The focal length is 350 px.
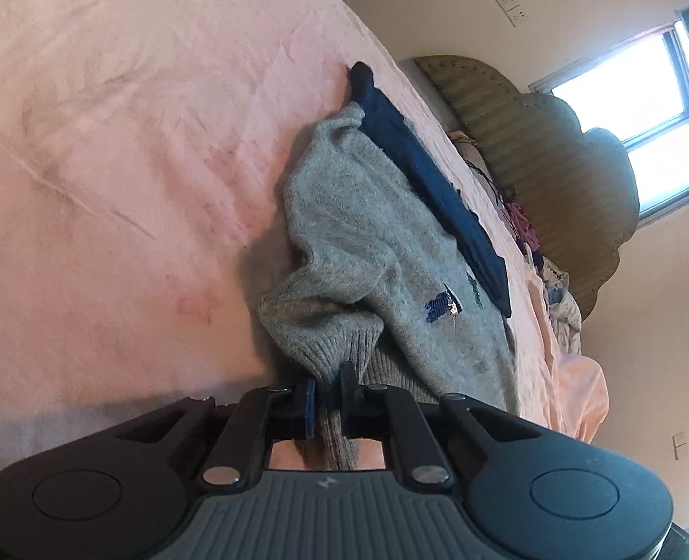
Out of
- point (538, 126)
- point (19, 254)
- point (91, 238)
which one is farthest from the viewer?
point (538, 126)

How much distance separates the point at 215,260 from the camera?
0.136 m

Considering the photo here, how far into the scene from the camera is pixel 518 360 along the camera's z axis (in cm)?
48.7

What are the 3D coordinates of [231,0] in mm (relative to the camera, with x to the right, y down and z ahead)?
(-95, -247, 231)

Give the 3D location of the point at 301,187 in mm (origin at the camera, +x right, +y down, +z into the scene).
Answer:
(-24, -52, 193)

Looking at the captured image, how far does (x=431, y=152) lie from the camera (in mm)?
543

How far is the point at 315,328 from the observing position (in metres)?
0.144

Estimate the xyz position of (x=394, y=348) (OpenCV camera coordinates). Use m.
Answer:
(0.028, 0.038, 0.196)

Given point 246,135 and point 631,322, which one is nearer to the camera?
point 246,135

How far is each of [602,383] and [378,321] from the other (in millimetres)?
1075

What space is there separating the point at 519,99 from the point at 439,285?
1.469m

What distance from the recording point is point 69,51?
0.098 metres

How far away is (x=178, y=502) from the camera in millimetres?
48

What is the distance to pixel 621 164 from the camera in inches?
52.70

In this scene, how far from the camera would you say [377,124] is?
1.110 feet

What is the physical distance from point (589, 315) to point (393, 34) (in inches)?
83.91

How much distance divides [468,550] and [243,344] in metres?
0.110

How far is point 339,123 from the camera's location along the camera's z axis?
266mm

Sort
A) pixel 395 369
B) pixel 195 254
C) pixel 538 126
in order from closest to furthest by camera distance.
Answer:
pixel 195 254
pixel 395 369
pixel 538 126

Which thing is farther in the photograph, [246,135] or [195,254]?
[246,135]

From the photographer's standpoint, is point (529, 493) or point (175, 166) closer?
point (529, 493)

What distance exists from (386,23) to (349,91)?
3.964ft

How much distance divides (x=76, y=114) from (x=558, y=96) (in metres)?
1.802
